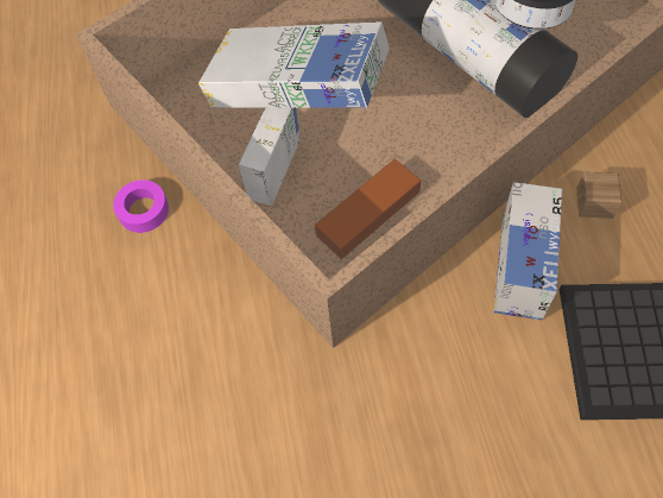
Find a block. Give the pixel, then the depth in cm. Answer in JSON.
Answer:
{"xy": [599, 195], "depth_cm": 75.7}

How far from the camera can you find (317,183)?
817 millimetres

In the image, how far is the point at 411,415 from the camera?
2.303 feet

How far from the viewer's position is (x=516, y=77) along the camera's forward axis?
0.79 m

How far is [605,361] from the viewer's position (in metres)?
0.70

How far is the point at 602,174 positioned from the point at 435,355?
258 millimetres

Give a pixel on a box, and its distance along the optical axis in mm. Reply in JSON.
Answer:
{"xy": [270, 153], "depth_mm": 753}

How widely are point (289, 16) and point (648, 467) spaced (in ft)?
2.11

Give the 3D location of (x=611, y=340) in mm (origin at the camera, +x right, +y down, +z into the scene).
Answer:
(263, 86, 707)

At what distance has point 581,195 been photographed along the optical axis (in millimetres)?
778

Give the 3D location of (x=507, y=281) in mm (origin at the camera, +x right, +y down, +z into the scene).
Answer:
(160, 29, 681)

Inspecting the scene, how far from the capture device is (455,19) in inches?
32.15

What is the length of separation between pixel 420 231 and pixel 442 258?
111mm

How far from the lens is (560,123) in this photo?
739mm

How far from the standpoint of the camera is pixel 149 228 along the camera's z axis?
0.80 meters
